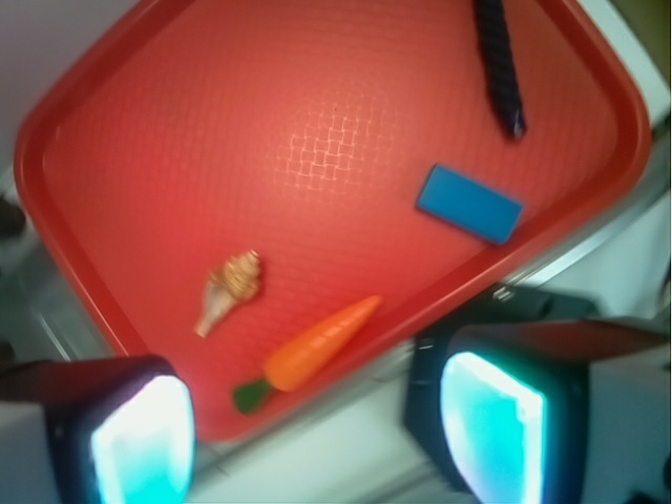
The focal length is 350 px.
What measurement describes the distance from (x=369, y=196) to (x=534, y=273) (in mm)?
124

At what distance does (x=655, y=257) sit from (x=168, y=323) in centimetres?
35.7

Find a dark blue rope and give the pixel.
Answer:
(499, 62)

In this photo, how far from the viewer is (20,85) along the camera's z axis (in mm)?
246

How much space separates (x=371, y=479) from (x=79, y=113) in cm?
36.7

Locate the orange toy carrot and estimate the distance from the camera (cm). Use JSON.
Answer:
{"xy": [316, 348], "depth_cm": 22.6}

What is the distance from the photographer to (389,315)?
9.38 inches

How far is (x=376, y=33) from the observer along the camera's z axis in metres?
0.228

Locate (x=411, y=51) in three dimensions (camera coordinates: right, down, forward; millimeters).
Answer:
(62, -138, 226)

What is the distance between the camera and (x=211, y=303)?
0.245 m

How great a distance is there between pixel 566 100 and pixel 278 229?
0.700ft

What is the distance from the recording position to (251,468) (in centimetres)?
27.0

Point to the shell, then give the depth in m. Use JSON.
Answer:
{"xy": [230, 291], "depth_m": 0.231}

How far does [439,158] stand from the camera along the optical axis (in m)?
0.230

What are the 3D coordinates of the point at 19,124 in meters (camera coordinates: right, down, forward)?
(-0.252, -0.111, 0.265)

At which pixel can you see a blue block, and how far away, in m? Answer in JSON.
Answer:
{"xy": [469, 204], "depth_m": 0.223}

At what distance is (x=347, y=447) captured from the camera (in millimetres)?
258

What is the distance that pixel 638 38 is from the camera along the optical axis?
0.673 feet

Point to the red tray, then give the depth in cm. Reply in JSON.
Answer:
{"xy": [316, 126], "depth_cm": 23.8}
